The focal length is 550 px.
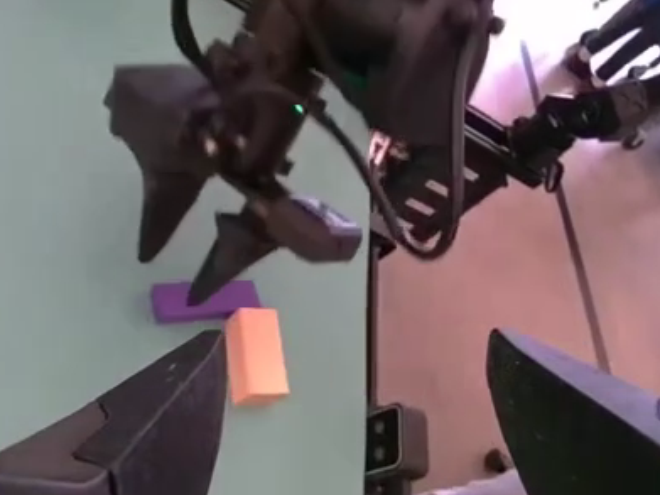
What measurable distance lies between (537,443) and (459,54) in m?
0.183

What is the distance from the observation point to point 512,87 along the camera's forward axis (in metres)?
3.146

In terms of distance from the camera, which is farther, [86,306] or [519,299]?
[519,299]

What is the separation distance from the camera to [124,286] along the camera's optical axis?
0.363 metres

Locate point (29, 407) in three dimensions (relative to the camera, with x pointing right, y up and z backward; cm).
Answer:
(-16.9, -9.0, -29.6)

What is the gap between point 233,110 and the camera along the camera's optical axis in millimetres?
271

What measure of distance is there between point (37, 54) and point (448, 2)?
34.4cm

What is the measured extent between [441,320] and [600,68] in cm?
265.0

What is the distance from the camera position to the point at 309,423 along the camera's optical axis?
386mm

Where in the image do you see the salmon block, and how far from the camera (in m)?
(254, 357), 0.357 m

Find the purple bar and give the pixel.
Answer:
(205, 299)

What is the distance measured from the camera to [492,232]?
224.4 cm

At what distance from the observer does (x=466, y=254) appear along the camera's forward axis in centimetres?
207.0

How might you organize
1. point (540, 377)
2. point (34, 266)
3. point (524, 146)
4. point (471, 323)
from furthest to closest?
point (471, 323) → point (524, 146) → point (34, 266) → point (540, 377)

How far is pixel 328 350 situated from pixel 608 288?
243.1 centimetres

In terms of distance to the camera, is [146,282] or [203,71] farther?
[146,282]

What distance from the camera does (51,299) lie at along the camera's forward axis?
332 mm

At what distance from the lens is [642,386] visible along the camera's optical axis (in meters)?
2.247

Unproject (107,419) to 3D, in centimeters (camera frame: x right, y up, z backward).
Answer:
(-2.8, -2.2, -6.7)
